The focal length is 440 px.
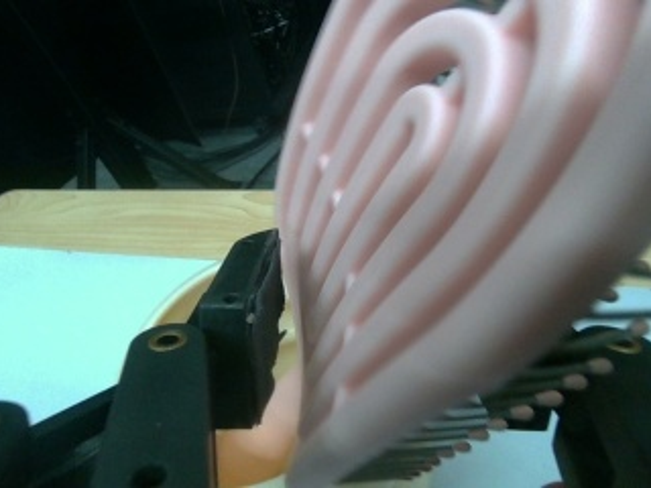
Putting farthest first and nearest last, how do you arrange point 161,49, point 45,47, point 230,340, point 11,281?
point 161,49
point 45,47
point 11,281
point 230,340

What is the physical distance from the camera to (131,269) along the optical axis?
1.069ft

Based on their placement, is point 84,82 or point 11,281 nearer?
point 11,281

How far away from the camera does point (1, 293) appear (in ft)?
1.11

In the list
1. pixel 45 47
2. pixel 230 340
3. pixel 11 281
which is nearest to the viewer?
pixel 230 340

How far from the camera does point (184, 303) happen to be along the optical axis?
15.7 cm

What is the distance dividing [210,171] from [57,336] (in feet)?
3.86

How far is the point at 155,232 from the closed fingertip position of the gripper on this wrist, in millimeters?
311

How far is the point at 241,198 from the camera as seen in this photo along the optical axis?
0.39 m

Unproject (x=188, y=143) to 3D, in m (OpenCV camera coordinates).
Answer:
(-0.450, -0.330, 1.443)

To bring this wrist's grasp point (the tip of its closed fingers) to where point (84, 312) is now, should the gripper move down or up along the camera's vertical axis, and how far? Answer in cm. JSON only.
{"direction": "down", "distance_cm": 4.1}

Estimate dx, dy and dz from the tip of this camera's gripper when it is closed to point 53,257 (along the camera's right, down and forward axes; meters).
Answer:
(-0.229, 0.004, 0.244)

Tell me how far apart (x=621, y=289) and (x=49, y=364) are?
33.8 centimetres

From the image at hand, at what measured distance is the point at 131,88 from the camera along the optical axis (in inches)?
50.66

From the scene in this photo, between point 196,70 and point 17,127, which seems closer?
point 17,127

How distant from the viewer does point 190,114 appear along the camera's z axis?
1.41 m

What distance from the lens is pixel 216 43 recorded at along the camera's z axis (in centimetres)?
131.0

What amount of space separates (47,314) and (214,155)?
124.6cm

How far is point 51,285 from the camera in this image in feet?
1.09

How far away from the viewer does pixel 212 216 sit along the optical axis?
37.9 cm

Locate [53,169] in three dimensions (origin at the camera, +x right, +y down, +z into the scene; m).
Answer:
(-0.775, -0.212, 1.246)

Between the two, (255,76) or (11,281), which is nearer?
(11,281)

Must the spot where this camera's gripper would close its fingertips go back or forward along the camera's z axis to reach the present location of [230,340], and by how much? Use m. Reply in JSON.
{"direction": "back", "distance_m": 0.036}

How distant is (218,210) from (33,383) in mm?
184

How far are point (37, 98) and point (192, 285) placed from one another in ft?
4.33

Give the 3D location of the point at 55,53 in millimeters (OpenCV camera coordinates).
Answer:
(-685, -484, 1107)

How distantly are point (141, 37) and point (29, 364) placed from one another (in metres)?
1.12
